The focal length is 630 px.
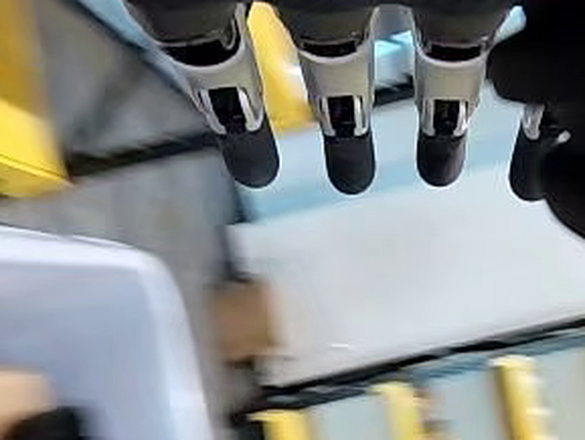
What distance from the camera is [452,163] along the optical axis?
200mm

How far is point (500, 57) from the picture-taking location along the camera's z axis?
2.75 inches

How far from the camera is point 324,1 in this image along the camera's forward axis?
88mm

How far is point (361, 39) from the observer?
0.511 feet

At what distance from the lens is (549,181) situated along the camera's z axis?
0.07 meters

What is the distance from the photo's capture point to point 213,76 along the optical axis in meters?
0.15
